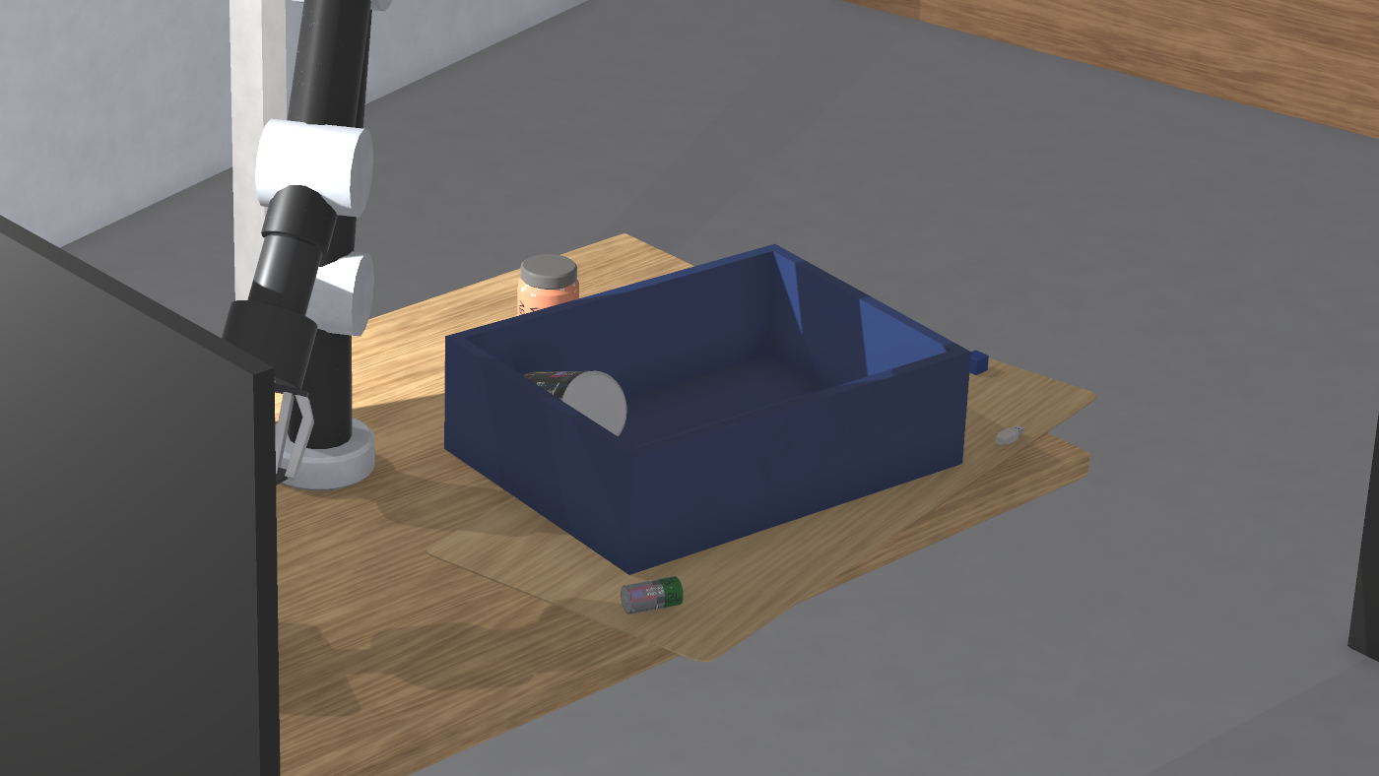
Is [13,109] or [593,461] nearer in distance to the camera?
[593,461]

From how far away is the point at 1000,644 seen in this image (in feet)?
16.63

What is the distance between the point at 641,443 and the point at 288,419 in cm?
47.8

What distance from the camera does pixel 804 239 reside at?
6.29 metres

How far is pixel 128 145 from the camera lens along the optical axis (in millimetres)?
6225

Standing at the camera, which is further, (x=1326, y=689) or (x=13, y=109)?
(x=13, y=109)

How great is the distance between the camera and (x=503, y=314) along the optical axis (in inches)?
150.08

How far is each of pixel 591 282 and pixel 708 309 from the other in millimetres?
267

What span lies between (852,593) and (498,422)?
181.1 cm

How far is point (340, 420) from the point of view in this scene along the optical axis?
344.3cm

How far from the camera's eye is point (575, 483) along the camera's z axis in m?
3.35

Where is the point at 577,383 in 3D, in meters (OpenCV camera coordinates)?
(-0.105, -0.004, 3.429)

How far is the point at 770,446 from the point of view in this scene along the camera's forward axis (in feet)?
11.05

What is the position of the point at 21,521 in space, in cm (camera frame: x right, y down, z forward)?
(-56.3, 11.2, 309.0)

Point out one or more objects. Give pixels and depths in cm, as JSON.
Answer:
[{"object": "battery", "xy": [651, 595], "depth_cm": 324.6}]

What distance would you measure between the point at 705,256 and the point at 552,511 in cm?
283.7

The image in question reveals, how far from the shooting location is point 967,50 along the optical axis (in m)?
7.14

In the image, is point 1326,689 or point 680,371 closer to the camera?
point 680,371
